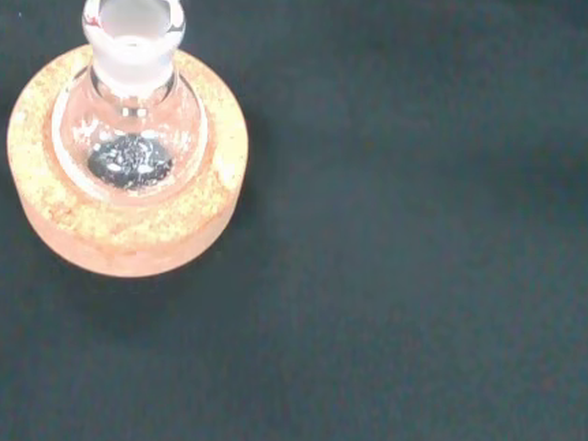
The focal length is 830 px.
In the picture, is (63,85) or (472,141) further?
(472,141)

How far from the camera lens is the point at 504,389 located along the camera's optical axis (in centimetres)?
29.5

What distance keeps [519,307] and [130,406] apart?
0.143 meters

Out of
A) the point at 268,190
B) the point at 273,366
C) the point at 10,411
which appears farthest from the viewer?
the point at 268,190

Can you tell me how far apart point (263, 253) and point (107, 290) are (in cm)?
5.7

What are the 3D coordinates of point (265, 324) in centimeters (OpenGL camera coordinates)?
(-1.0, -3.6, -28.7)

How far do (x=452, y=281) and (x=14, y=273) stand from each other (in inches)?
6.08

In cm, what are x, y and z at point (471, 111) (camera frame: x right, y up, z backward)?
(7.1, 4.4, -33.8)

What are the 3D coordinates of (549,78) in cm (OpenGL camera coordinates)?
(10.5, 5.9, -35.2)

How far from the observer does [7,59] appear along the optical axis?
30.8cm

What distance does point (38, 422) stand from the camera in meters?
0.261

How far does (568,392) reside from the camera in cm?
29.9

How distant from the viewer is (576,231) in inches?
12.82

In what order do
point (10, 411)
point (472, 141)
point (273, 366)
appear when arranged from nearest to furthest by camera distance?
1. point (10, 411)
2. point (273, 366)
3. point (472, 141)

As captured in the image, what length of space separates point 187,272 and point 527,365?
0.406 ft

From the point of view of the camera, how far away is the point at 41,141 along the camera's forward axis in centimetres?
26.5

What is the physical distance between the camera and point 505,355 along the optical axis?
30.0cm

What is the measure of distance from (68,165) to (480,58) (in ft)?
0.590

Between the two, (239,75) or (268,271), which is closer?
(268,271)

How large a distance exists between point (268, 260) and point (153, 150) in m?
0.062

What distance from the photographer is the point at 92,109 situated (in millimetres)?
254

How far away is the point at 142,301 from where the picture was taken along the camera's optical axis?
0.282 metres
